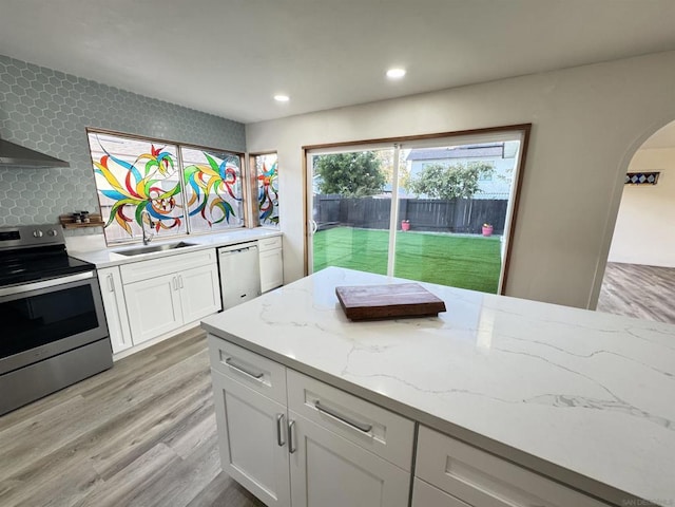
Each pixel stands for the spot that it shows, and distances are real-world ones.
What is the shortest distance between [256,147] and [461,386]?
13.2 feet

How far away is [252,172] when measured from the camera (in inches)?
164

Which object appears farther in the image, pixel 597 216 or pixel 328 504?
pixel 597 216

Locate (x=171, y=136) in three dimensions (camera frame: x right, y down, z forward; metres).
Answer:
(-1.90, -1.33, 3.13)

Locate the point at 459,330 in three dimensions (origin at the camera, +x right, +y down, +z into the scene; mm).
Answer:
(473, 297, 1062)

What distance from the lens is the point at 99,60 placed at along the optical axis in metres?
2.07

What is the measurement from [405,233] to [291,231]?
1.61 metres

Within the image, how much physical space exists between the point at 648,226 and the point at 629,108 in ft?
16.8

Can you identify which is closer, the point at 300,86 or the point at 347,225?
the point at 300,86

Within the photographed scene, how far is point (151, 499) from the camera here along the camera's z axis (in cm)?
133

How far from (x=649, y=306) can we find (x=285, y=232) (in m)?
4.84

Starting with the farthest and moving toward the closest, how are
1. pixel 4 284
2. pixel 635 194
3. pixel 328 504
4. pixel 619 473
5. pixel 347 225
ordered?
pixel 635 194 → pixel 347 225 → pixel 4 284 → pixel 328 504 → pixel 619 473

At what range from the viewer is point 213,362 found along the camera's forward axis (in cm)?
118

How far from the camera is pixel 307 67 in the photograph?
7.21 feet

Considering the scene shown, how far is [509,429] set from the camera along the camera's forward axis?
62cm

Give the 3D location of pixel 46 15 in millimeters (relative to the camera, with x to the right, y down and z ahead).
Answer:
(-1641, -1343, 1545)

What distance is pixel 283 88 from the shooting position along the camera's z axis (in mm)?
2637

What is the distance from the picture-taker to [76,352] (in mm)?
2057

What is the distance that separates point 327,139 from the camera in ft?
11.2

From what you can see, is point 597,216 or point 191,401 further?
point 597,216

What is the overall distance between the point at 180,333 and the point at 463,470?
2.95 meters

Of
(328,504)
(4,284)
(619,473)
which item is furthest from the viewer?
(4,284)

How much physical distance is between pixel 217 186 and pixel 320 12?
109 inches
